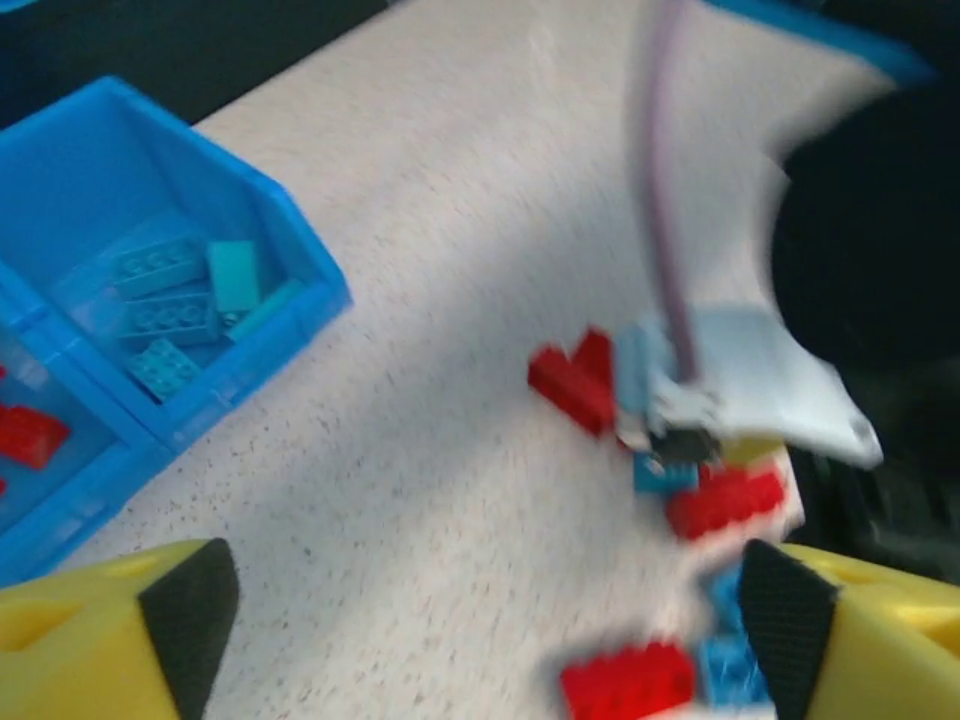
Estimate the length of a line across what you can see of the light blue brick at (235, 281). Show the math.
Physical span: about 3.5 cm
Edges: (211, 286), (258, 278)
Span in pixels = sqrt((258 - 211)^2 + (286 - 278)^2) = 48 px
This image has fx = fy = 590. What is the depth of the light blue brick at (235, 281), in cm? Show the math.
Depth = focal length * physical span / span in pixels = 590 * 3.5 / 48 = 43.0 cm
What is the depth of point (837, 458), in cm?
18.6
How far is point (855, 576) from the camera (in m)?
0.076
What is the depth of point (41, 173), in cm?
41.8
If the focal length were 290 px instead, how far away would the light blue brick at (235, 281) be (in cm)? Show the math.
Depth = focal length * physical span / span in pixels = 290 * 3.5 / 48 = 21.1 cm
